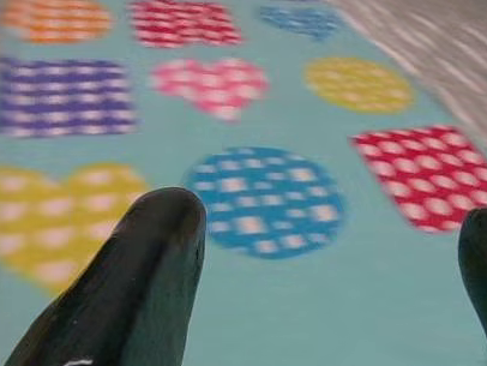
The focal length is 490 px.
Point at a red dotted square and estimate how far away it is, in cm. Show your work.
Position in the image: (167, 23)
Endpoints: (132, 22), (233, 22)
Size in the image = 233 - 132 = 101 px
True size ≈ 13.2 cm
Depth = focal length × true size / size in the image = 490 × 13.2 / 101 = 64.0 cm
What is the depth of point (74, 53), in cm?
52.4
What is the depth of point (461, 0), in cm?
97.4
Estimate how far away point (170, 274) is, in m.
0.077
